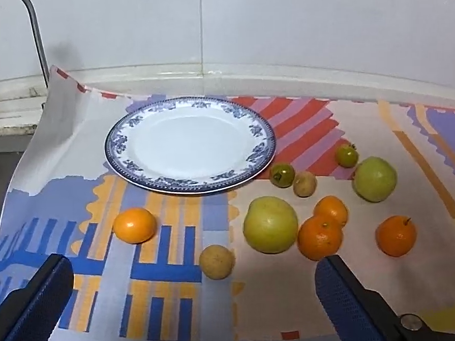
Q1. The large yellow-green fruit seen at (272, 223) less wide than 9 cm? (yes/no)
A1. Yes

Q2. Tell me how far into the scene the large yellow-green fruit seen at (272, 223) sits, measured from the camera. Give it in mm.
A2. Estimated at 252 mm.

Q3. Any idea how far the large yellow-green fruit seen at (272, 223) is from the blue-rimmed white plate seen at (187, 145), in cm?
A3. 18.7 cm

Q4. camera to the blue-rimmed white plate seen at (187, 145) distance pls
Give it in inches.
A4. Somewhere near 15.9 in.

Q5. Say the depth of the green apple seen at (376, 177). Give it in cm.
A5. Somewhere near 29.3 cm.

